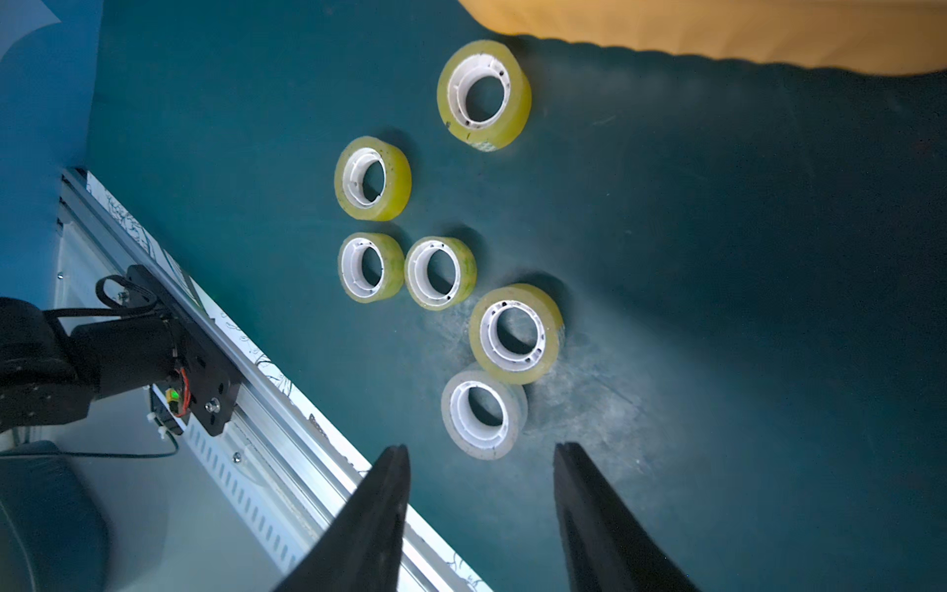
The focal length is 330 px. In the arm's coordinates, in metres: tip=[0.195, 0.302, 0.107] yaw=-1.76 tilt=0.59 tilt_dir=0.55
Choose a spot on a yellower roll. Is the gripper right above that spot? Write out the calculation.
Yellower roll: at (516, 334)
Spot straight below the gripper: (546, 378)
Gap right in the picture ≈ -0.017 m
Gap up in the picture ≈ 0.022 m
Picture right, in the arm's axes = (cos(yaw), sin(yaw)) = (cos(-1.76), sin(-1.76)) = (-0.188, -0.982)
Picture up, in the arm's axes = (-sin(yaw), cos(yaw)) = (0.982, -0.188)
Move = gap right × picture right + gap up × picture up = -0.017 × (-0.188, -0.982) + 0.022 × (0.982, -0.188) = (0.025, 0.013) m
New position = tip + move = (0.195, 0.302) + (0.025, 0.013) = (0.220, 0.315) m
Length of the move = √(0.025² + 0.013²) = 0.028 m
Lined up (within 0.02 m)? 0.028 ≥ 0.02, so no
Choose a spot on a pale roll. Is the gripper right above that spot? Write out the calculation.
Pale roll: at (484, 413)
Spot straight below the gripper: (546, 378)
Gap right in the picture ≈ -0.037 m
Gap up in the picture ≈ -0.024 m
Picture right, in the arm's axes = (cos(yaw), sin(yaw)) = (cos(-1.76), sin(-1.76)) = (-0.188, -0.982)
Picture up, in the arm's axes = (-sin(yaw), cos(yaw)) = (0.982, -0.188)
Move = gap right × picture right + gap up × picture up = -0.037 × (-0.188, -0.982) + (-0.024) × (0.982, -0.188) = (-0.017, 0.041) m
New position = tip + move = (0.195, 0.302) + (-0.017, 0.041) = (0.178, 0.343) m
Length of the move = √((-0.017)² + 0.041²) = 0.044 m
Lined up (within 0.02 m)? 0.044 ≥ 0.02, so no
